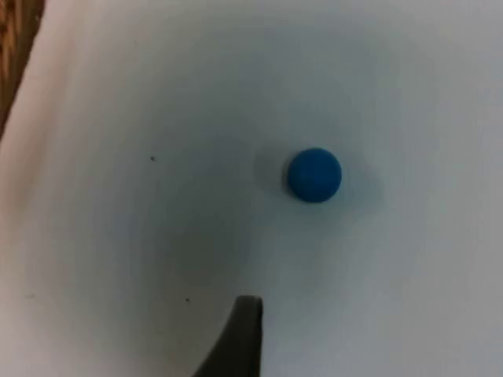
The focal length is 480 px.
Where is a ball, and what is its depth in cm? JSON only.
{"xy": [314, 173], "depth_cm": 36.9}
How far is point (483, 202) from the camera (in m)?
0.40
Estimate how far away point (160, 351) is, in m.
0.38
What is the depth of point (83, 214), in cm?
39.6
